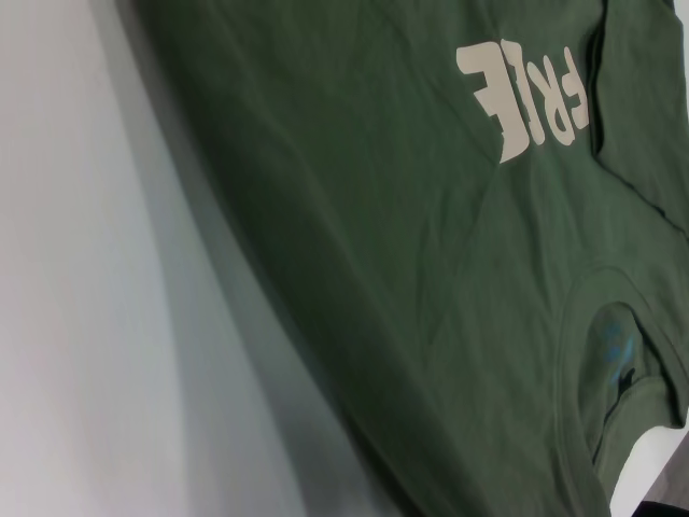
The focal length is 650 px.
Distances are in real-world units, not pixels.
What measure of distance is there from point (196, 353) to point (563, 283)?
0.21 meters

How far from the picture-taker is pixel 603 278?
0.36m

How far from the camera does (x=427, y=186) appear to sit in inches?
9.86

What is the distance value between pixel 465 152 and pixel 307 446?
0.15 m

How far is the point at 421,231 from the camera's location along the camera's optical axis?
0.792 feet

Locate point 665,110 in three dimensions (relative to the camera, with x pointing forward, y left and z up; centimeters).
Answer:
(47.5, -23.5, 11.0)

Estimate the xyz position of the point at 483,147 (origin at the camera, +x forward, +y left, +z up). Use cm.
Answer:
(28.9, -6.4, 5.1)

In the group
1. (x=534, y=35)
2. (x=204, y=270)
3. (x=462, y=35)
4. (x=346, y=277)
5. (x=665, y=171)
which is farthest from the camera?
(x=665, y=171)

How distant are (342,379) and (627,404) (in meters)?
0.22

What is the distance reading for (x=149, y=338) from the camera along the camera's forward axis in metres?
0.16

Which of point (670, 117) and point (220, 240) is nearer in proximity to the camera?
point (220, 240)

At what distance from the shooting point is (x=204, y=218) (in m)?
0.18

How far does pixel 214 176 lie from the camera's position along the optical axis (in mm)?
179

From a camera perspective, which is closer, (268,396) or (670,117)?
(268,396)

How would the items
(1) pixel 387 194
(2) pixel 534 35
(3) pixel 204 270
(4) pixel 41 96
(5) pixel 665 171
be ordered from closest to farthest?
(4) pixel 41 96, (3) pixel 204 270, (1) pixel 387 194, (2) pixel 534 35, (5) pixel 665 171

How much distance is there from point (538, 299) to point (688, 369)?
184 millimetres

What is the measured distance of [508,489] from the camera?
25.3 cm

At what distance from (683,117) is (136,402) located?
1.555 ft

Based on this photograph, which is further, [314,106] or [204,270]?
[314,106]

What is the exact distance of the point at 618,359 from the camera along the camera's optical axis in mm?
349

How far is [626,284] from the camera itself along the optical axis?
0.38m

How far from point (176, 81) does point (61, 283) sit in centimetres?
6.3

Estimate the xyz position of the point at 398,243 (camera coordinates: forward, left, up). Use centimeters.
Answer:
(22.9, -2.2, 0.7)
